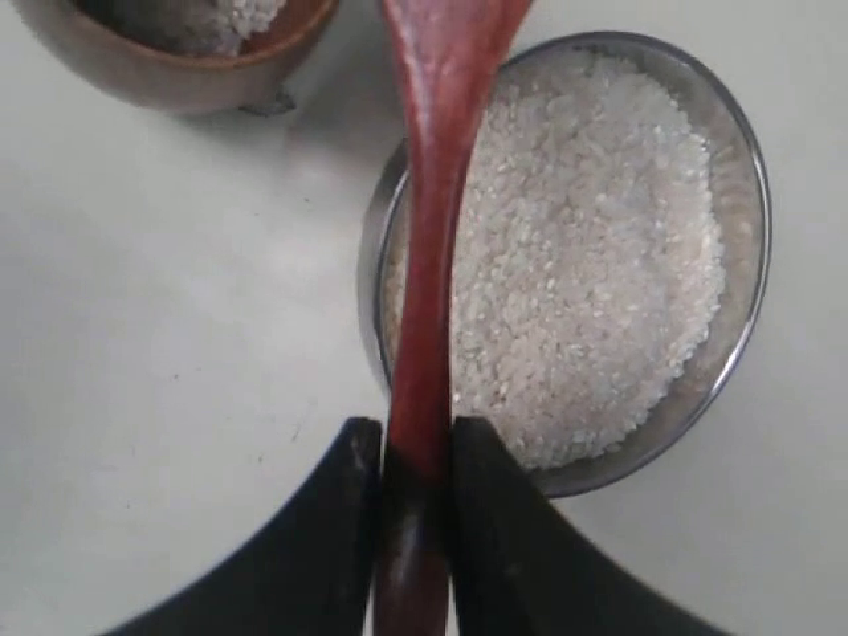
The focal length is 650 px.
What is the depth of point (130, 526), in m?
0.225
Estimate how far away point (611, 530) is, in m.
0.315
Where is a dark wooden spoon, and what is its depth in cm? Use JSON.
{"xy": [452, 43], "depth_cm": 10.2}
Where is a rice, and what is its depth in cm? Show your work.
Location: (590, 272)
Edges: (571, 460), (610, 58)
Apparent size = sqrt((610 - 571)^2 + (460 - 58)^2) = 404 px
Physical size: about 12.6 cm
Distance = focal length * physical size / apparent size = 650 * 12.6 / 404 = 20.3 cm
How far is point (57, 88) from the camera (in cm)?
18.5
